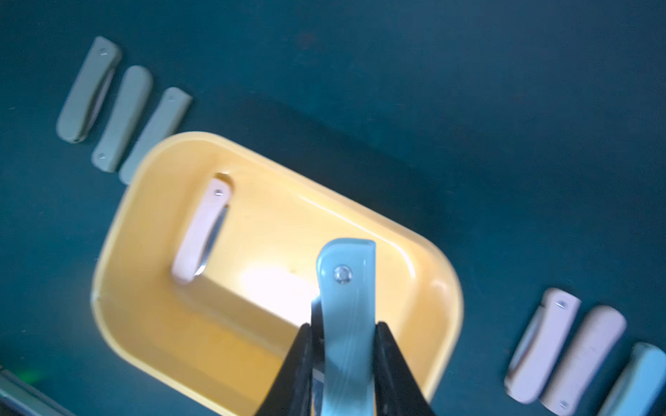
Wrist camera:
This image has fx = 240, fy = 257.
Query: 0.44 metres — is pixel (103, 135) closer than that to the camera?
Result: Yes
Query: How far into the scene is pixel (365, 154), counting from the camera?
Result: About 0.225 metres
Query: Need depth of pixel (563, 329) from the camera.
Result: About 0.208 metres
Query: Report the point-to-point distance between pixel (563, 329) and pixel (314, 89).
Result: About 0.300 metres
Query: Are the camera and pixel (162, 125) less than 0.13 metres apart?
Result: No
Query: Compute the depth of pixel (314, 89) in camera coordinates.
Result: About 0.228 metres
Query: What is the distance between pixel (103, 135) and pixel (553, 50), measured point to point?
Result: About 0.435 metres
Query: How much distance separates the camera from pixel (186, 378)?
Result: About 0.175 metres
